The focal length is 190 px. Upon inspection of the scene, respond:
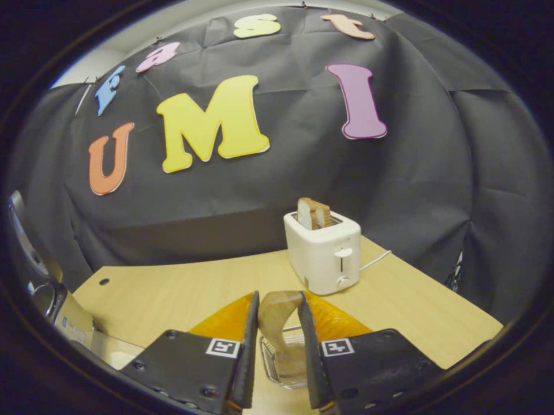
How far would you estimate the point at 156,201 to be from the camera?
56.5 cm

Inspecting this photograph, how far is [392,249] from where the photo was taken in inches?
22.70

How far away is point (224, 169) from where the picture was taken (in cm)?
54.5

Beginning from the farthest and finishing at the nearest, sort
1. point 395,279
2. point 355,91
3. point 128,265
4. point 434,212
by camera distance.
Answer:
point 128,265 > point 434,212 > point 355,91 > point 395,279

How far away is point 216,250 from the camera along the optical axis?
60.8 cm

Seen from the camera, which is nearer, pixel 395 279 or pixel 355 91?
pixel 395 279

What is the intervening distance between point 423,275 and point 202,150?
0.738 metres

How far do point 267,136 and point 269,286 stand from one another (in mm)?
463

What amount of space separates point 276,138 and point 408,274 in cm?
54.9

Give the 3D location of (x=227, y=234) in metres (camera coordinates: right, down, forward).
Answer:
(-0.160, 0.095, 0.590)

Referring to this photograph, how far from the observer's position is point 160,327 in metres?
0.281

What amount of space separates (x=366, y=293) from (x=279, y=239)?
0.335 meters

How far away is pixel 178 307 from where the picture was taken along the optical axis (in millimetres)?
361

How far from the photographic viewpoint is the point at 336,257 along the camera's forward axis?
0.336 metres

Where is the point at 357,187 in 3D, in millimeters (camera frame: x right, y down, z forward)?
(251, -78, 558)

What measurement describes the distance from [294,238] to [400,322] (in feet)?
1.050

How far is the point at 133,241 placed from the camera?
59.6 cm

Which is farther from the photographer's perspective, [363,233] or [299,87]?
[363,233]

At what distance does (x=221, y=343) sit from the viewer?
6.1cm

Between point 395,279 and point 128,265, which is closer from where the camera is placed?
point 395,279

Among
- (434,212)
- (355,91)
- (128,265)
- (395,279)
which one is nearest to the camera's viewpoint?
(395,279)

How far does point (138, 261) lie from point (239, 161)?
0.637 metres

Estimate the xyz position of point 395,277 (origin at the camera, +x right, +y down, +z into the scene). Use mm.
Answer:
(291, 186, 370)
